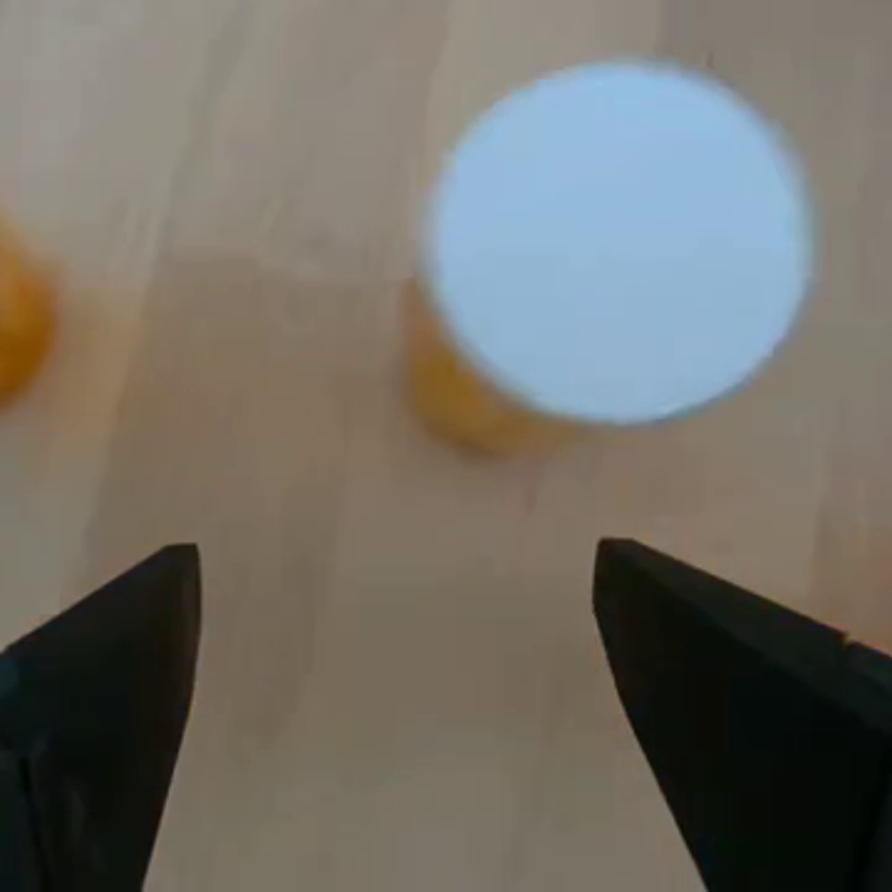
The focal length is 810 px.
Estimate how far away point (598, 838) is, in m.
0.151
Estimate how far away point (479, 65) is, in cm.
16.9
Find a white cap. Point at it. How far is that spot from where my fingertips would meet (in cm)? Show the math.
Where the fingertips would meet: at (410, 584), depth: about 10.9 cm
White cap: at (615, 271), depth: about 9.4 cm
Forward = object depth - fingertip depth = 9.4 - 10.9 = -1.5 cm
Right of the fingertips: about 2.3 cm
Down from the fingertips: about -3.9 cm
Distance = sqrt(forward^2 + right^2 + down^2) = sqrt((-1.5)^2 + 2.3^2 + (-3.9)^2) = 4.8 cm
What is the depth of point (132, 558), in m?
0.152
